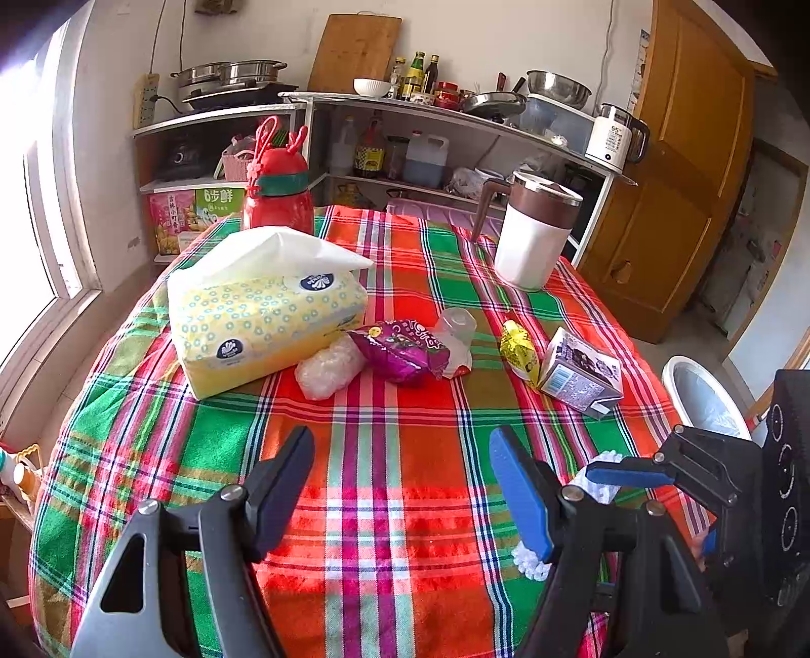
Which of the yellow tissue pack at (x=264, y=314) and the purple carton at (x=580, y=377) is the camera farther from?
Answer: The purple carton
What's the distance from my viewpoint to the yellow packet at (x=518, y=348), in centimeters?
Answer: About 22 centimeters
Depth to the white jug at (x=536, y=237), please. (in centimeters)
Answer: About 31 centimeters
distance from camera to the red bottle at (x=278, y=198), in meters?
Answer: About 0.25 meters
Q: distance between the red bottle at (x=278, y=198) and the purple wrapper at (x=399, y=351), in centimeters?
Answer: About 19 centimeters
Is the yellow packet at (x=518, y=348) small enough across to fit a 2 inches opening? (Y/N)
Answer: Y
